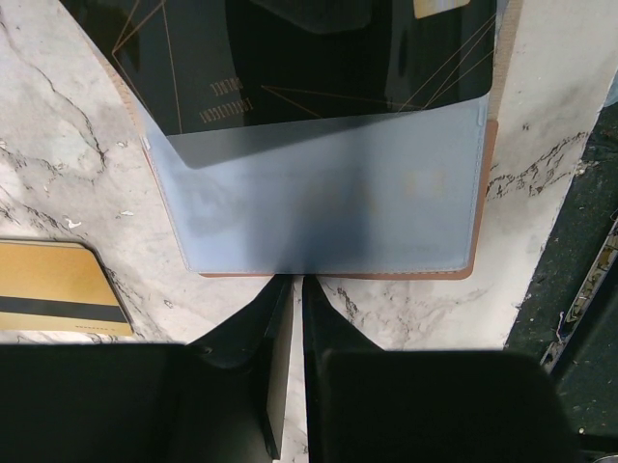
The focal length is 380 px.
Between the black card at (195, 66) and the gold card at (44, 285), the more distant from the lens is the gold card.
